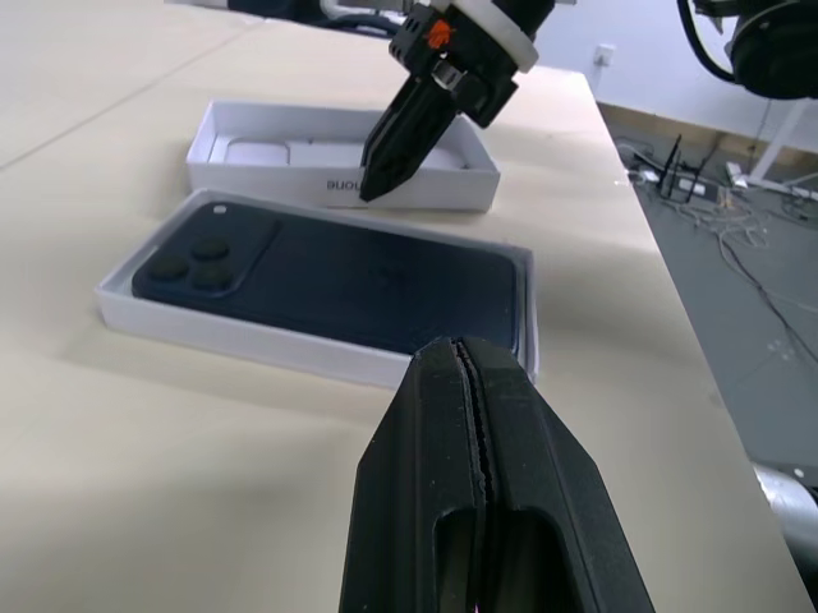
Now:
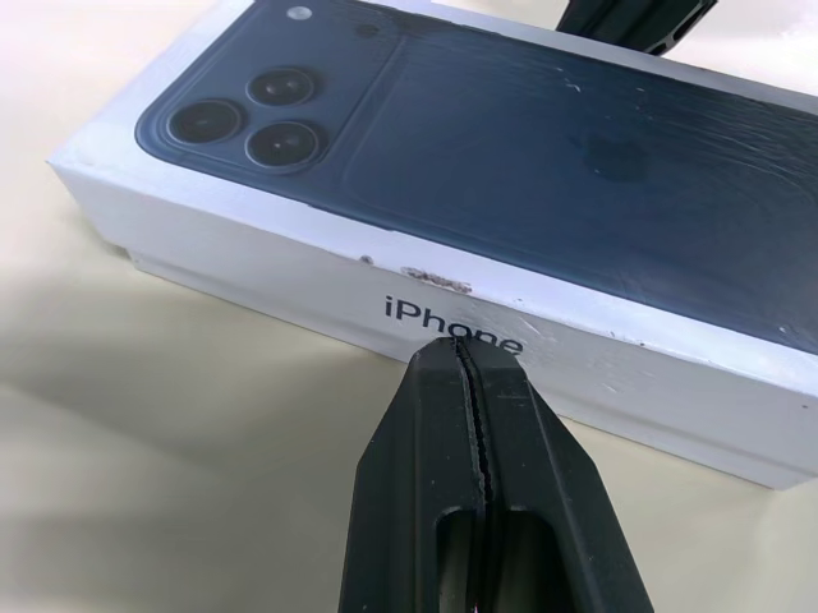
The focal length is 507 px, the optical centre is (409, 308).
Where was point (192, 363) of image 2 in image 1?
[152, 375]
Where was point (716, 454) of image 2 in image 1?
hidden
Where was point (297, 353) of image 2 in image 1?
[224, 365]
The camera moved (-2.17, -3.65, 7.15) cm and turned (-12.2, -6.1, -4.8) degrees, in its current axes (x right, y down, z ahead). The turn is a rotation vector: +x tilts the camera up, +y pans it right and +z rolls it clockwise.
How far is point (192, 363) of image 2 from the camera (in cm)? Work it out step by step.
Same point in image 1: (152, 375)
Lens distortion: small
Without the rotation = (152, 375) rotated by (12.2, 6.1, 4.8) degrees = (217, 247)
Parallax in y = 247 − 363 = -116 px
Pixels from centre = 247 − 308 = -61 px
Depth = (focal length × move down − pixels from centre × move ahead) ÷ parallax = (507 × (-3.65) − (-61) × 7.15) ÷ (-116) = (-1850.55 − (-436.15)) ÷ (-116) = -1414.4 ÷ (-116) = 12.2 cm
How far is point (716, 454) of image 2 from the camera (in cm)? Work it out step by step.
Same point in image 1: hidden, so can't triangulate
Depth by eye ≈ 11.1 cm
